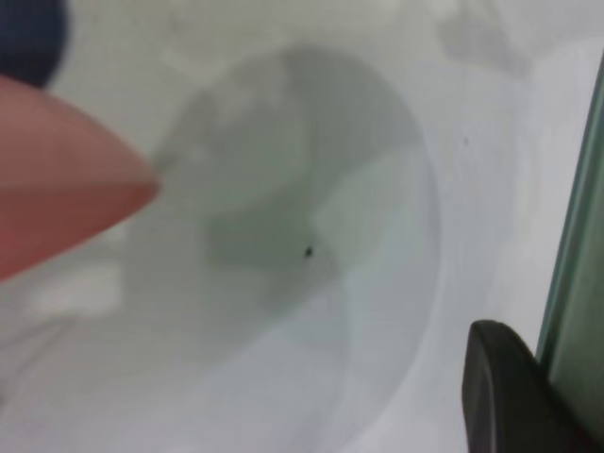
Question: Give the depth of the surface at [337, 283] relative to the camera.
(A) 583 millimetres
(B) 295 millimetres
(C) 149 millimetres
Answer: B

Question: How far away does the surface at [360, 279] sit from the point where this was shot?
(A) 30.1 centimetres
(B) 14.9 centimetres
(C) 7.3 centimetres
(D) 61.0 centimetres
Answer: A

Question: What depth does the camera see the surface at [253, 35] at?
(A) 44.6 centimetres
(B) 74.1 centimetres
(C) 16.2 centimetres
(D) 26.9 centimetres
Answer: D

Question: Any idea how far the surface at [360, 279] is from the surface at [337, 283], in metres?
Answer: 0.014 metres

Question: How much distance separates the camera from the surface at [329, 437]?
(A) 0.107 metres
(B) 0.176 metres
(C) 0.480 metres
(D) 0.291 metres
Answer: D

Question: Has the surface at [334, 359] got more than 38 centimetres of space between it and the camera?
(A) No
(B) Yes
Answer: A

